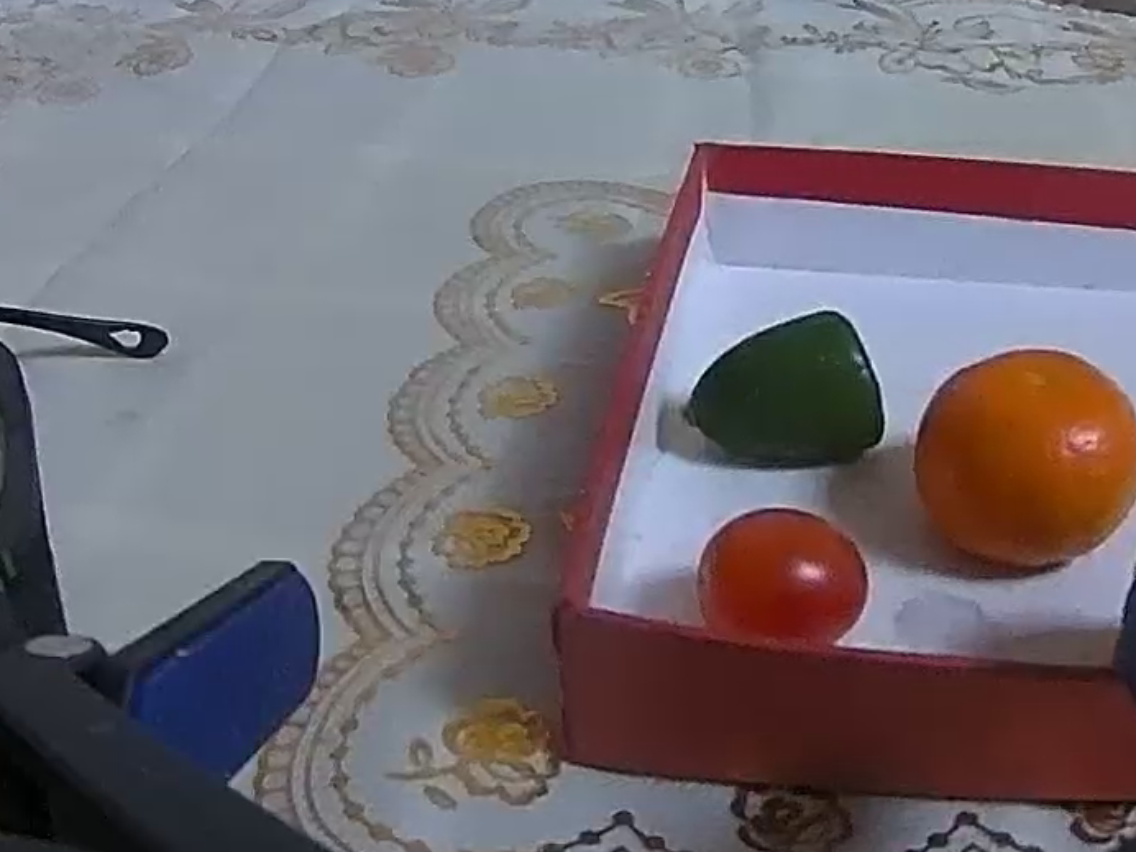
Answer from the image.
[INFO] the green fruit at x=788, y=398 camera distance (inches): 10
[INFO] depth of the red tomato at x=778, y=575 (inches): 7
